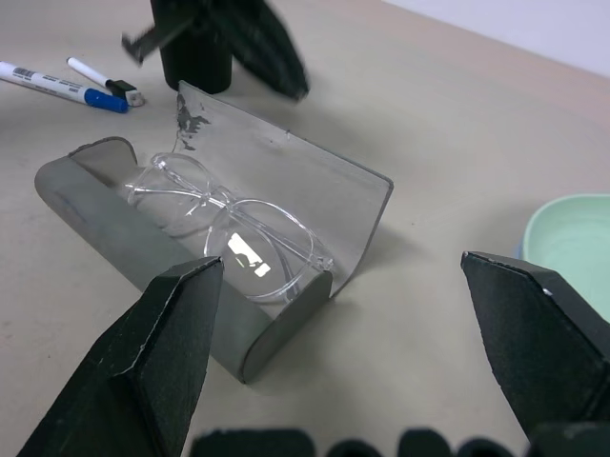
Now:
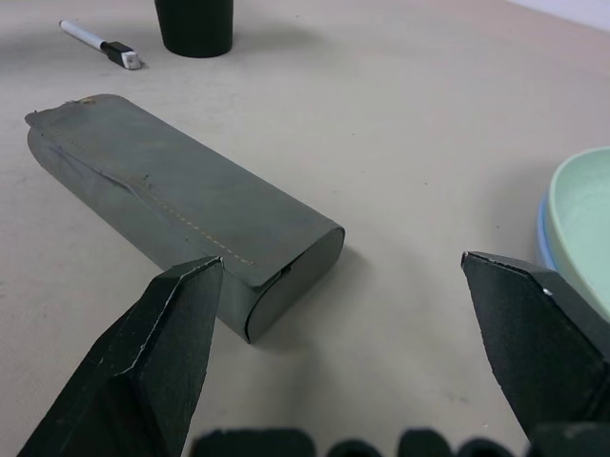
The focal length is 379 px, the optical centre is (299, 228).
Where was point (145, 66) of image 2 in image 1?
[147, 103]
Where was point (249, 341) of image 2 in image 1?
[243, 381]
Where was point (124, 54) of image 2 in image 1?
[128, 93]
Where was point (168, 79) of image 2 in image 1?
[169, 117]
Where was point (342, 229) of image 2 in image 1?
[332, 275]
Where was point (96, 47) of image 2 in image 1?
[101, 84]
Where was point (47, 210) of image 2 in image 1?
[52, 249]
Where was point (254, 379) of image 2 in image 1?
[247, 419]
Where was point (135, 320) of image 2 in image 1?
on the gripper
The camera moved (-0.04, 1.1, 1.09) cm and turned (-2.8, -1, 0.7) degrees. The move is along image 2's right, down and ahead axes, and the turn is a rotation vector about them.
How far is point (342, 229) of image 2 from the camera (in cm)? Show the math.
In image 1: (332, 275)
Lens distortion: small
With the camera's turn undone = (332, 275) rotated by (2.8, 1, -0.7) degrees = (339, 256)
Shift in y = 256 - 229 = 27 px
Pixels from centre = 256 - 228 = 28 px
Depth = (focal length × move down - pixels from centre × move ahead) / shift = (379 × 1.1 - 28 × 1.09) / 27 = (416.9 - 30.52) / 27 = 386.38 / 27 = 14.3 cm
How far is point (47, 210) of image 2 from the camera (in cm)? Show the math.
In image 1: (52, 249)
Lens distortion: small
With the camera's turn undone = (52, 249) rotated by (2.8, 1, -0.7) degrees = (62, 233)
Shift in y = 233 - 210 = 23 px
Pixels from centre = 233 - 228 = 5 px
Depth = (focal length × move down - pixels from centre × move ahead) / shift = (379 × 1.1 - 5 × 1.09) / 23 = (416.9 - 5.45) / 23 = 411.45 / 23 = 17.9 cm
